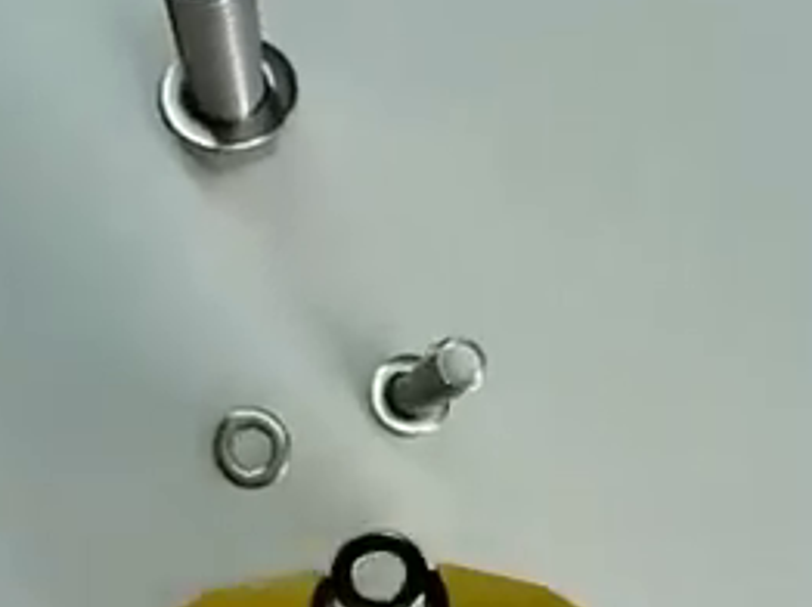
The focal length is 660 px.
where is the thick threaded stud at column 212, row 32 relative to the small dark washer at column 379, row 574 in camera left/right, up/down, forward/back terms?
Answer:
1.4 inches to the left, 4.5 inches up, 0.2 inches forward
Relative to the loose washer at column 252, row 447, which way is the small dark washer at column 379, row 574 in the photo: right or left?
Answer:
Right
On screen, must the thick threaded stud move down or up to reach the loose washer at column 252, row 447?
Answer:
Down
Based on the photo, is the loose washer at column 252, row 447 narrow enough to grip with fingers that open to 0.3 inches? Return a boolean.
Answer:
False
